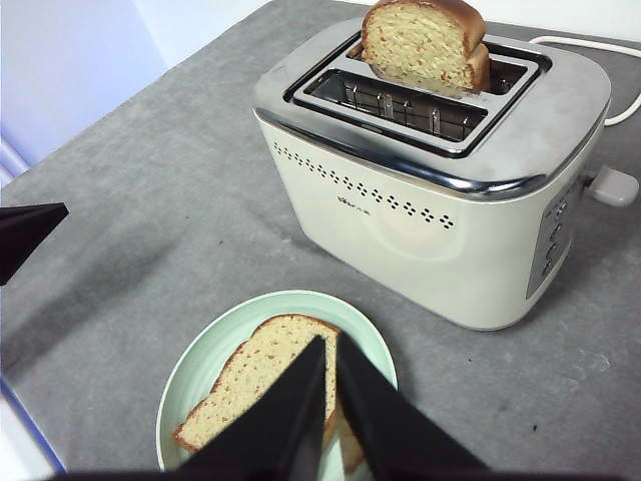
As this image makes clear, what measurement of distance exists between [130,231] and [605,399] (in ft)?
1.758

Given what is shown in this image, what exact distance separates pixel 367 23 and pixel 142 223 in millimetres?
387

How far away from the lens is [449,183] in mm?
267

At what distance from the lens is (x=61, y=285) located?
1.787ft

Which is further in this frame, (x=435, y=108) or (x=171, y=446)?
(x=171, y=446)

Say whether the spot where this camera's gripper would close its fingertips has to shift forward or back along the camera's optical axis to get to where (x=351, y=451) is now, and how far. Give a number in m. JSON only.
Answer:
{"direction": "back", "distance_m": 0.028}

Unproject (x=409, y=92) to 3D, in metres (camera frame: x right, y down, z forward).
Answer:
(0.060, -0.109, 0.335)

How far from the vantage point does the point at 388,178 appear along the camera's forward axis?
0.973ft

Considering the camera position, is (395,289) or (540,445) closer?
(540,445)

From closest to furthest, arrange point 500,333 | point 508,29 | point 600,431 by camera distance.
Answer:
1. point 600,431
2. point 500,333
3. point 508,29

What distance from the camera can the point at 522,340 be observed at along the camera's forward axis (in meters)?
0.380

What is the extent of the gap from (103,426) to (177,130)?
45.4 cm

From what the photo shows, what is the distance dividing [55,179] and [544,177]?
0.700m

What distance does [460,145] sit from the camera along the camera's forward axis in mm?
278

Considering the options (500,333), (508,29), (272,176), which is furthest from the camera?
(508,29)

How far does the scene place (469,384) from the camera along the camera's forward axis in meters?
0.366

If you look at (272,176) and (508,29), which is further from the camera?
(508,29)

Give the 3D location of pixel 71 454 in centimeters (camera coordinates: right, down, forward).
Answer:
(-22.9, 19.2, 40.3)

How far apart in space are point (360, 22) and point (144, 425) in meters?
0.410

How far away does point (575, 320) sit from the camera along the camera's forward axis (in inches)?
15.01

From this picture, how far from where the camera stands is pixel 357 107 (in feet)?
1.224

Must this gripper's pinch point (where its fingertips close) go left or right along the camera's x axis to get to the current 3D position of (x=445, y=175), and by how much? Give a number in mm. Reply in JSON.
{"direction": "right", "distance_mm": 68}

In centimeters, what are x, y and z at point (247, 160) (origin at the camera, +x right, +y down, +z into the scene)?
(-11.2, -10.8, 62.5)

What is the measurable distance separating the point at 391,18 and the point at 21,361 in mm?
498

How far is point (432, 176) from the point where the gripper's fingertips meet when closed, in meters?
0.176

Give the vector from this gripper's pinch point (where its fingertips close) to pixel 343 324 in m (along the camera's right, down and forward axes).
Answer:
(0.012, 0.049, 0.291)

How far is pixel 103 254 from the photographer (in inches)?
22.24
